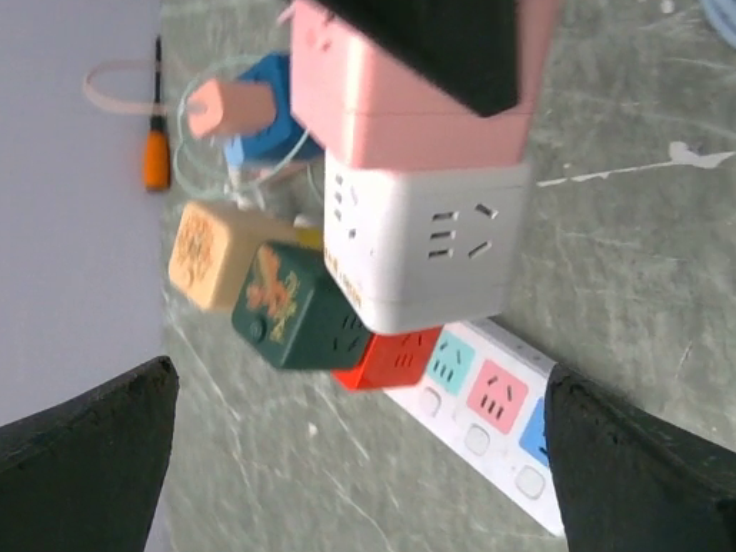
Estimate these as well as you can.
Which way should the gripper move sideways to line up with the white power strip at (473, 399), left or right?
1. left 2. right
2
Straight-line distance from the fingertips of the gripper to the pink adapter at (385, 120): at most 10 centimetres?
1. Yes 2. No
1
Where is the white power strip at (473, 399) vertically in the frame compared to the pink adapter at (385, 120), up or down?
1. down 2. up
1
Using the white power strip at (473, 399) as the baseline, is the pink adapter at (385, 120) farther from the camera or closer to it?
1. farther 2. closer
2
